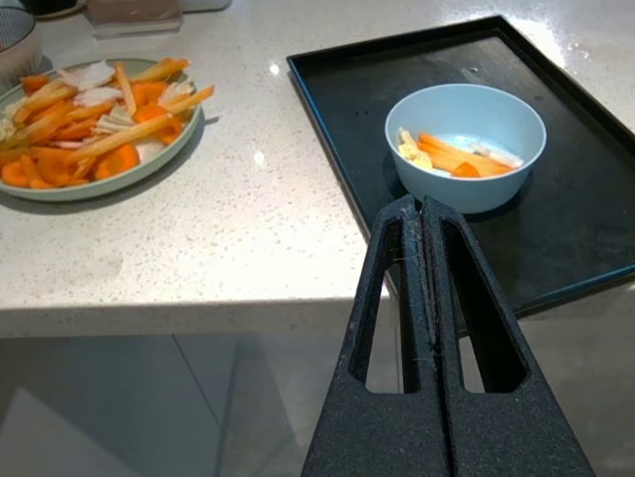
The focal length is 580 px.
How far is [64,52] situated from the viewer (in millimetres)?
663

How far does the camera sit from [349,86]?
0.560 meters

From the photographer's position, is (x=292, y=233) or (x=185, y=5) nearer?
(x=292, y=233)

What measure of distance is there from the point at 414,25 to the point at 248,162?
28.8 cm

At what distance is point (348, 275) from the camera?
1.344 ft

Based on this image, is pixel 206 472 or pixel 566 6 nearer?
pixel 566 6

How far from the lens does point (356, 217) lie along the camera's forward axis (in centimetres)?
44.8

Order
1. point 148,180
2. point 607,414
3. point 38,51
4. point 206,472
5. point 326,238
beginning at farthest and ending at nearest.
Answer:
point 607,414 > point 206,472 > point 38,51 > point 148,180 > point 326,238

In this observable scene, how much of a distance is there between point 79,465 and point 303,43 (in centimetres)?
49.9

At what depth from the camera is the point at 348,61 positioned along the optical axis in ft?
1.933

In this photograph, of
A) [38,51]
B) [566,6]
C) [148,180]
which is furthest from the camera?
[566,6]

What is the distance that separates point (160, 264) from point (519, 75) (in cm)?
38.2

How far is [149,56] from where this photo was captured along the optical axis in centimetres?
64.2

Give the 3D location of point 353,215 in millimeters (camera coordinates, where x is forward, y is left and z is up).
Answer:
(450, -28, 17)

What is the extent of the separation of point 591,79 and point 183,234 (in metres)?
0.423

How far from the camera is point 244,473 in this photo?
112.2 cm

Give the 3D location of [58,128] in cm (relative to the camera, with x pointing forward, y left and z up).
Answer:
(49.4, 21.2, 9.0)

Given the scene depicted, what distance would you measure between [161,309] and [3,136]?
0.227m

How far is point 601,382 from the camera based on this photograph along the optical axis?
1.175 metres

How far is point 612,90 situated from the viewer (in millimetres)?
544

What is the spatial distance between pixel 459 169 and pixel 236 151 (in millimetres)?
197

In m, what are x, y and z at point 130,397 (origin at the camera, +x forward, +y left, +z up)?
(0.707, 0.222, -0.192)

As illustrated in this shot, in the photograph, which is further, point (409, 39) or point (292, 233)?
point (409, 39)
